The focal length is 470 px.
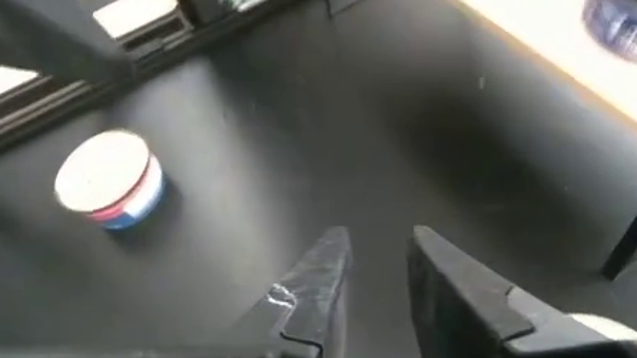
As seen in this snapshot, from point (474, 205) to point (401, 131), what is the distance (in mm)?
101

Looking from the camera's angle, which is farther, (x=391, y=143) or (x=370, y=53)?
(x=370, y=53)

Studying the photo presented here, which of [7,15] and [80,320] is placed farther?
[80,320]

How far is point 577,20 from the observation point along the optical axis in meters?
0.26

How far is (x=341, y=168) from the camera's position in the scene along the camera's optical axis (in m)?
0.42

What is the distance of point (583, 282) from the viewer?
322mm

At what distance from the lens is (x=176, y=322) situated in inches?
14.87

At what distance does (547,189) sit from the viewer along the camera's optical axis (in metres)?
0.37

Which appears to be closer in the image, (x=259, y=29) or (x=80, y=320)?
(x=80, y=320)

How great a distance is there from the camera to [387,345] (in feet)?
1.08

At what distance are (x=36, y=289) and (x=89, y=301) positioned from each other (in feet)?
0.20

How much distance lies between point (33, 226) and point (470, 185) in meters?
0.42

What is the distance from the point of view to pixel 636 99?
22.5cm

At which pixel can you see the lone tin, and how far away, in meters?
(109, 181), 0.423 meters

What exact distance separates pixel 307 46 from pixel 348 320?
315mm

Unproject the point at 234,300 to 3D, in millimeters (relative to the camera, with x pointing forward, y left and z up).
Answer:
(377, 67, -96)

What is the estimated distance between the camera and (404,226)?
378mm

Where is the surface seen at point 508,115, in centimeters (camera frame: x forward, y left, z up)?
(41.5, -17.4, 5.8)
